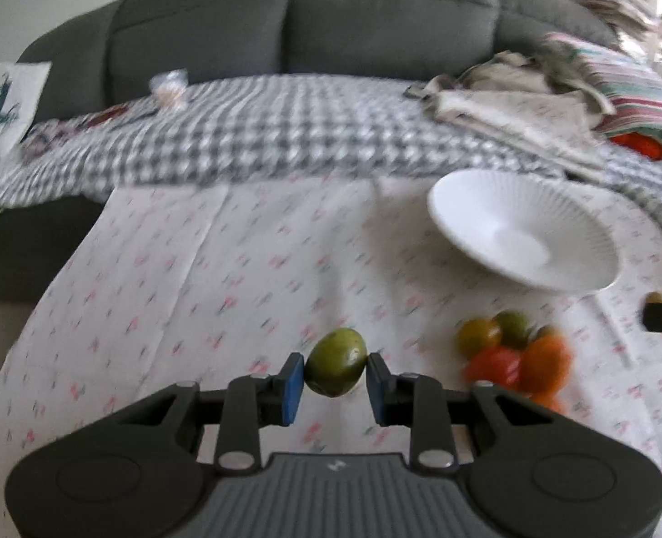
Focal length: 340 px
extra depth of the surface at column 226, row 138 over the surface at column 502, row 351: 22.7 centimetres
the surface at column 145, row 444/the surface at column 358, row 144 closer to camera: The surface at column 145, row 444
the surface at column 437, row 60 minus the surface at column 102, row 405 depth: 53.7 centimetres
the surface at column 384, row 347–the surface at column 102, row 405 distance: 21.8 centimetres
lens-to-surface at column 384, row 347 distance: 23.6 centimetres
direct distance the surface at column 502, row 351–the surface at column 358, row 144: 32.2 centimetres
